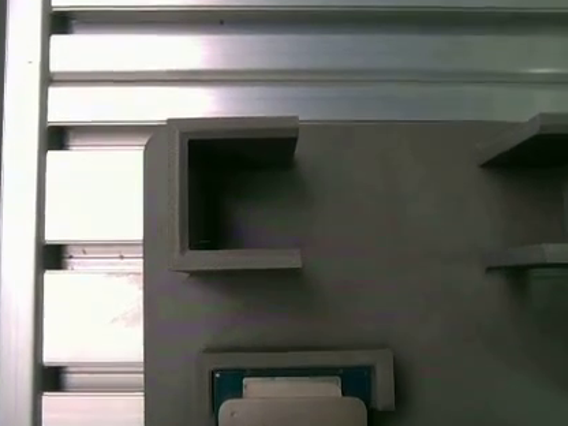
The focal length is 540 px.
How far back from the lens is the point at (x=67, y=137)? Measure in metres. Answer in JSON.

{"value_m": 0.183}

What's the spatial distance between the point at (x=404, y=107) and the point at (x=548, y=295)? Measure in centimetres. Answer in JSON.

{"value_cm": 7.7}

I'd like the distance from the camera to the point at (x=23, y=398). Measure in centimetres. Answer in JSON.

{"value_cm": 16.9}

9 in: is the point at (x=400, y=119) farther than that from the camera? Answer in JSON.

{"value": false}

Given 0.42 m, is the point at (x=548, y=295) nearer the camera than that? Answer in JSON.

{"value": true}

